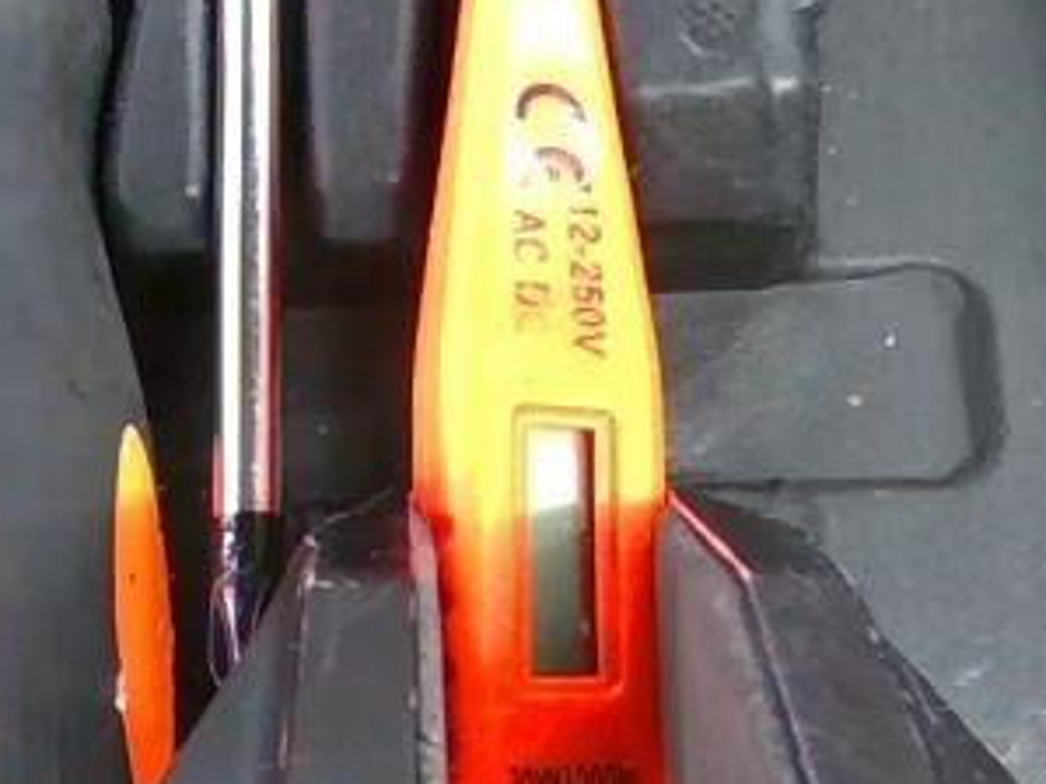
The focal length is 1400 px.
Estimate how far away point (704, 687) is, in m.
0.081
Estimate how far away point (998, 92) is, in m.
0.121
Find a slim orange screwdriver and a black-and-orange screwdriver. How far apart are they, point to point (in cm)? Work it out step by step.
Slim orange screwdriver: at (540, 453), depth ≈ 9.2 cm
Black-and-orange screwdriver: at (1, 523), depth ≈ 9.7 cm
Gap across the image ≈ 3.8 cm
Depth gap = 9.7 − 9.2 = 0.5 cm
Straight-line distance = √(gap across the image² + depth gap²) = √(3.8² + 0.5²) = 3.8 cm
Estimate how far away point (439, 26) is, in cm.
10.9
